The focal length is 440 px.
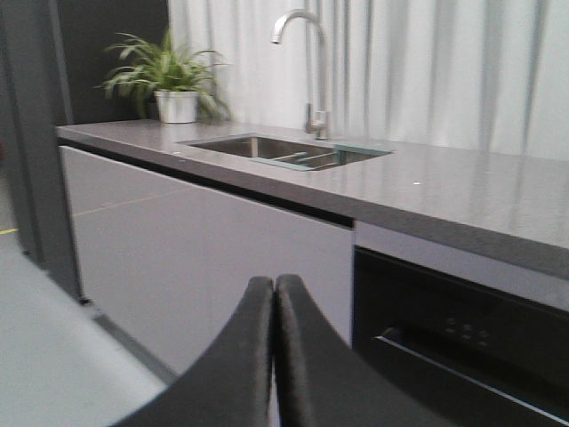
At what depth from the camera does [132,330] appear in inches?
63.96

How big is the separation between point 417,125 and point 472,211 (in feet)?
2.35

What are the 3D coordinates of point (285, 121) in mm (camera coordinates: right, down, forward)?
(58, -290, 1748)

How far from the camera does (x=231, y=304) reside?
3.657 feet

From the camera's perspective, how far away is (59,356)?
1.65 metres

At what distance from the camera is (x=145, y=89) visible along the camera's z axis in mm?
1917

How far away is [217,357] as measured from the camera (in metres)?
0.08

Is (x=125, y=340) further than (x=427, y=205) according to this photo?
Yes

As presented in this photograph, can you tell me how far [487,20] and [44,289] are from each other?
2143mm

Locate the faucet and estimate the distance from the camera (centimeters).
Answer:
[322, 80], 151.8 centimeters

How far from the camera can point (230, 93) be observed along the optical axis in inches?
77.07

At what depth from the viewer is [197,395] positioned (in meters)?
0.07

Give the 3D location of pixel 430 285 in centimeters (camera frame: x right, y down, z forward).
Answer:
(25.7, 14.6, 70.9)

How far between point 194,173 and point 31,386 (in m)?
1.00

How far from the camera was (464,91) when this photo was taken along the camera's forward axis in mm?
1250

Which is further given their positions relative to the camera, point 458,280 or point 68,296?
point 68,296

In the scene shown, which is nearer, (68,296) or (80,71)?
(80,71)

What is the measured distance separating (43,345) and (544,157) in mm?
1808
